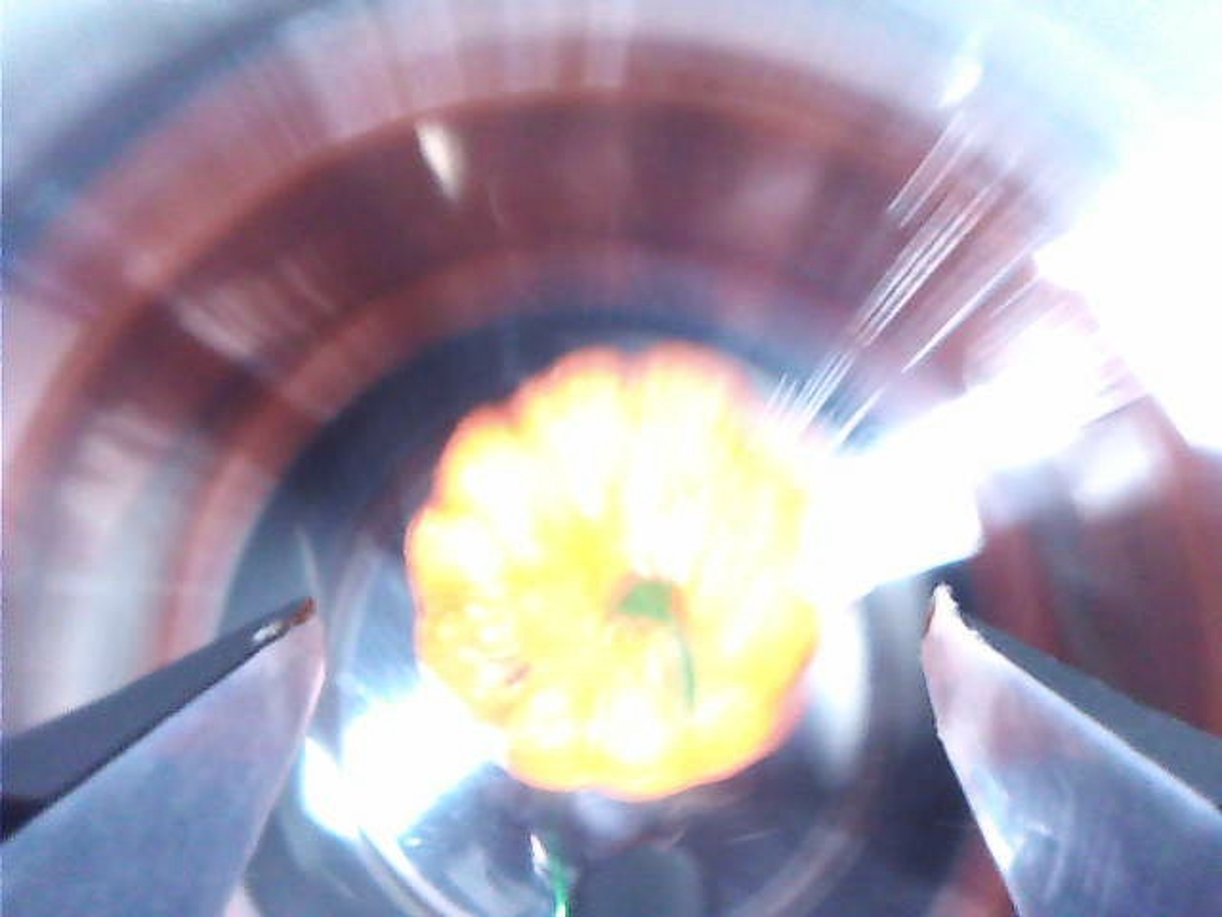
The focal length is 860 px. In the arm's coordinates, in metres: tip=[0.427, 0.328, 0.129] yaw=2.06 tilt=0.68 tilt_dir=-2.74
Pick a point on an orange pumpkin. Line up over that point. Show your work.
Orange pumpkin: at (613, 574)
Where the gripper would land: (618, 631)
Offset right in the image: about -0.002 m
Offset up in the image: about 0.010 m
Image right, in the arm's axes = (cos(yaw), sin(yaw)) = (cos(2.06), sin(2.06)) = (-0.470, 0.883)
Image up, in the arm's axes = (-sin(yaw), cos(yaw)) = (-0.883, -0.470)
Move = offset right * image right + offset up * image up = -0.002 * (-0.470, 0.883) + 0.010 * (-0.883, -0.470) = (-0.008, -0.006) m
New position = tip + move = (0.427, 0.328) + (-0.008, -0.006) = (0.419, 0.322) m
Length of the move = sqrt((-0.008)^2 + (-0.006)^2) = 0.010 m
Lined up already (within 0.02 m)? 0.010 < 0.02, so yes
